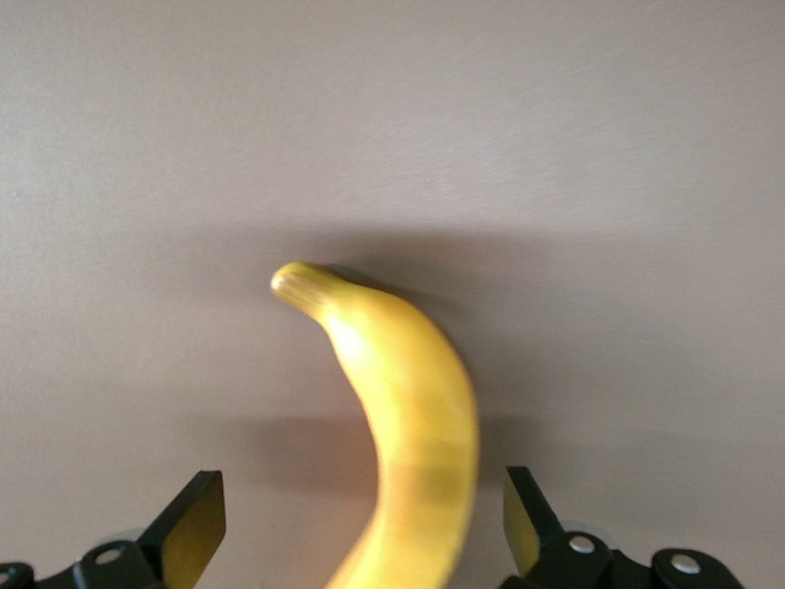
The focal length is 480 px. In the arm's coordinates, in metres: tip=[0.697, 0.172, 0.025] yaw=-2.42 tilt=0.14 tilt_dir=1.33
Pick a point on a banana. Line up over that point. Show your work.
Banana: at (411, 417)
Where the gripper would land: (371, 464)
Gap right in the image: about 0.015 m
Gap up in the image: about 0.020 m
Image right, in the arm's axes = (cos(yaw), sin(yaw)) = (cos(-2.42), sin(-2.42)) = (-0.751, -0.661)
Image up, in the arm's axes = (-sin(yaw), cos(yaw)) = (0.661, -0.751)
Move = gap right * image right + gap up * image up = 0.015 * (-0.751, -0.661) + 0.020 * (0.661, -0.751) = (0.002, -0.025) m
Target = tip + move = (0.697, 0.172) + (0.002, -0.025) = (0.699, 0.147) m
Length of the move = sqrt(0.002^2 + (-0.025)^2) = 0.025 m
Already lined up (within 0.02 m)? 0.025 >= 0.02, so no
